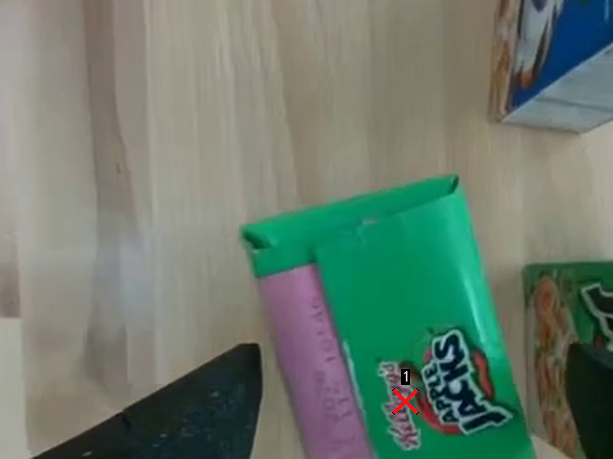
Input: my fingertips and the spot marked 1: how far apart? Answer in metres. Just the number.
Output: 0.015
